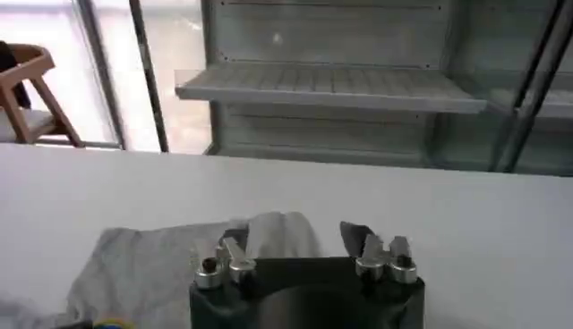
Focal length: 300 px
**Question:** Of point 255,88 and the grey shirt at 143,258, which lies nearer to the camera?
**Answer:** grey shirt at 143,258

**Question:** Which object has the greater depth, point 80,231 or point 364,102?
**Answer:** point 364,102

**Question:** Would point 350,185 be more than 0.6 m from the camera in this shot? Yes or no?
**Answer:** No

**Question:** Which is nearer to the camera, would you say: point 21,260 or point 26,223?
**Answer:** point 21,260

**Question:** What distance is there between the grey shirt at 143,258 and point 255,88 in m? Just the number.
**Answer:** 0.718

**Question:** how far is it point 364,102 to point 84,171
Answer in m. Just the number.
**Answer:** 0.700

**Question:** Please estimate how far point 350,185 lies from point 26,223. Answer in m. Just the number.
**Answer:** 0.309

**Question:** What's the distance from my viewpoint to point 84,171 in m? Just the number.
**Answer:** 0.340

